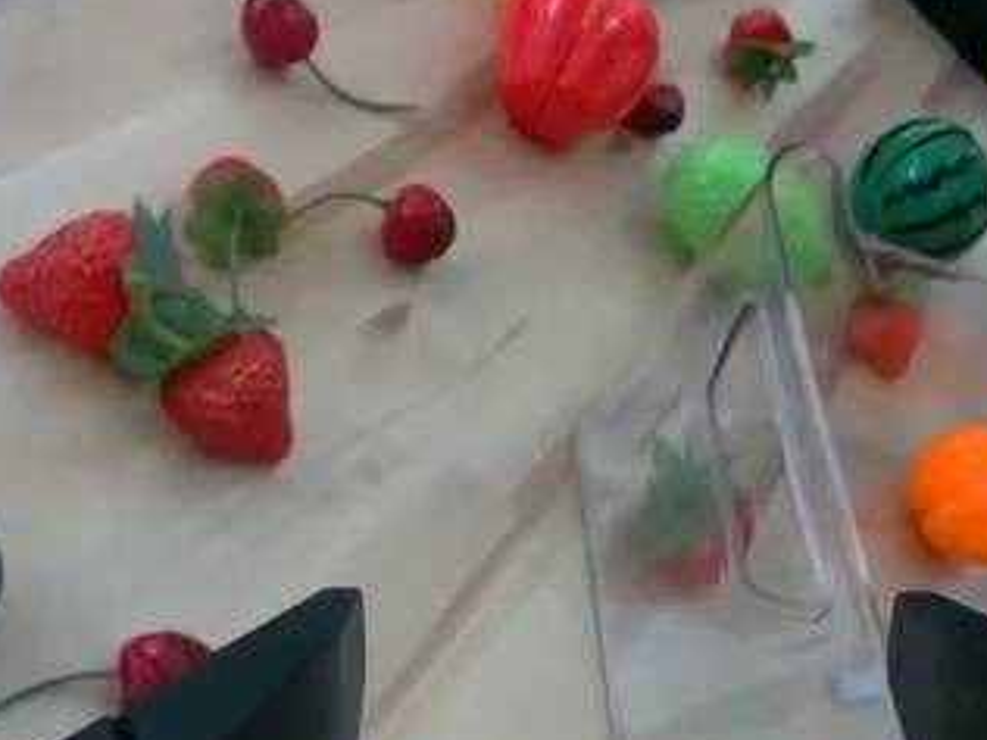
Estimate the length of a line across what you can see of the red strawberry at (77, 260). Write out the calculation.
Physical span ≈ 3.1 cm
Opposite edges: (44, 331), (101, 210)
Span in pixels = √((101 − 44)² + (331 − 210)²) = 134 px
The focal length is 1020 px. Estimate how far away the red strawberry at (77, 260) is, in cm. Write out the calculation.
Distance = focal length × physical span ÷ span in pixels = 1020 × 3.1 ÷ 134 = 23.6 cm
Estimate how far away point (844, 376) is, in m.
0.403
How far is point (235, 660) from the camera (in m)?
0.087
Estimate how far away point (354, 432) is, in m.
0.278
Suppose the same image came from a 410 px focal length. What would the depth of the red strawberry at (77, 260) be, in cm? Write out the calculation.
Distance = focal length × physical span ÷ span in pixels = 410 × 3.1 ÷ 134 = 9.5 cm
